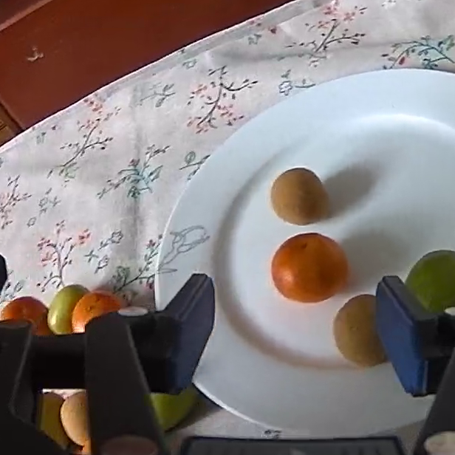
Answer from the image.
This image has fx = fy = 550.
Q1. Where should a robot be, right or left of the orange at (307, 267), to pull it away from the side edge of the picture it's nearest?
A1. left

Q2. In standard pixel coordinates, does the kiwi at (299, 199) have a smaller x-coordinate than the green fruit at (443, 280)?
A2. yes

Q3. Of the right or left border of the picture, which does the green fruit at (443, 280) sit away from?
A3. left

